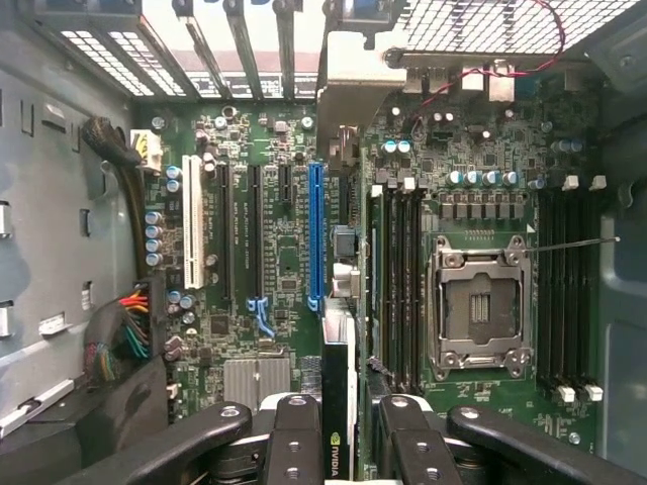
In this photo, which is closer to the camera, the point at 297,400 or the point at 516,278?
the point at 297,400

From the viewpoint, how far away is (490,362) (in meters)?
0.28

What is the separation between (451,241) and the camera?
281mm

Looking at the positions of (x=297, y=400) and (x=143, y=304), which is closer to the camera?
(x=297, y=400)

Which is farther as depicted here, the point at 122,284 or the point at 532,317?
the point at 532,317

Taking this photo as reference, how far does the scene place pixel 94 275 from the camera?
217mm

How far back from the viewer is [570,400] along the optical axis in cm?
27.1

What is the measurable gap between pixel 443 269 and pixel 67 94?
0.24 m

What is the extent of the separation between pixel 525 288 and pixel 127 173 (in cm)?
28.0

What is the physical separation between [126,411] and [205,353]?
7.9cm

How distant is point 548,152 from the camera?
0.28 metres

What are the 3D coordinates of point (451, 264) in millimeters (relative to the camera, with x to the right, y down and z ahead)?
(89, 12, 275)

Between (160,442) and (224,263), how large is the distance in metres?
0.18

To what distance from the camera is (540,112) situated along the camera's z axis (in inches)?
11.10

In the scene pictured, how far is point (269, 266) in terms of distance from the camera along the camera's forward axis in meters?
0.27

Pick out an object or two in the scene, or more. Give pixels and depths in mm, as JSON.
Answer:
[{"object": "gpu", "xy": [336, 374], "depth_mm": 121}, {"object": "motherboard", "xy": [274, 153], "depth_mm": 272}]

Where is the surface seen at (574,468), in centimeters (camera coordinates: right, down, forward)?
(5.0, 4.4, 7.8)

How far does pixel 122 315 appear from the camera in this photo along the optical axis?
0.22 metres
